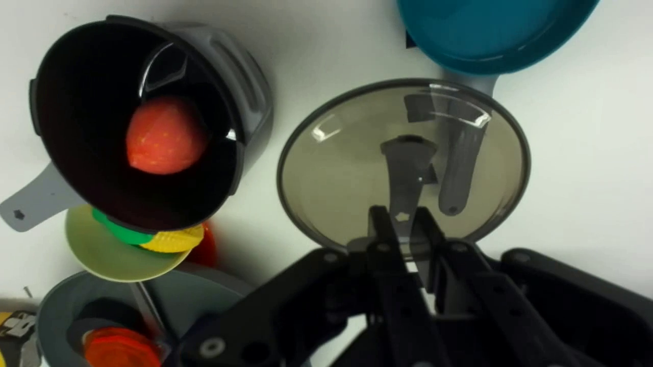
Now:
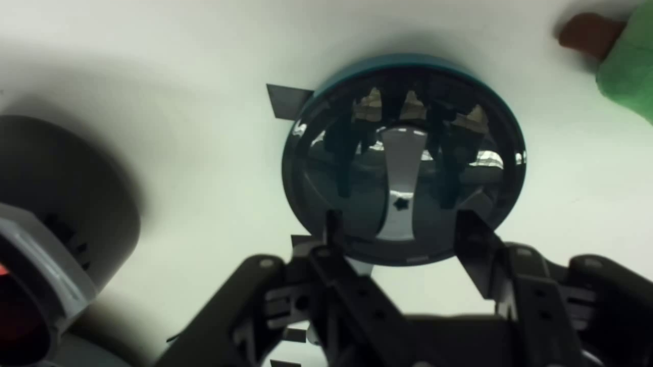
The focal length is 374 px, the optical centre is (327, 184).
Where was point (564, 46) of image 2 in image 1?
out of view
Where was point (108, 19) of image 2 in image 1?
out of view
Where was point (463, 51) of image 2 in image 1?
out of view
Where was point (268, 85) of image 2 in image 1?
out of view
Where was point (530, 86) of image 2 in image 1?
out of view
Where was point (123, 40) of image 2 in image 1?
out of view
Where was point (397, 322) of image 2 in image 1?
on the gripper
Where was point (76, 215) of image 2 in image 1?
[245, 65]
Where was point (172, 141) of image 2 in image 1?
[297, 27]
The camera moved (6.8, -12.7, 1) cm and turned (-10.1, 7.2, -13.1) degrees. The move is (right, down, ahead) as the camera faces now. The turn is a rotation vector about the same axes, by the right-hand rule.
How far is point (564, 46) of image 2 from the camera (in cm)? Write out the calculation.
In image 1: out of view, so can't triangulate
Depth by eye ≈ 15.9 cm
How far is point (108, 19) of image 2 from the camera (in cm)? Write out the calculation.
In image 1: out of view, so can't triangulate
Depth by eye ≈ 17.7 cm
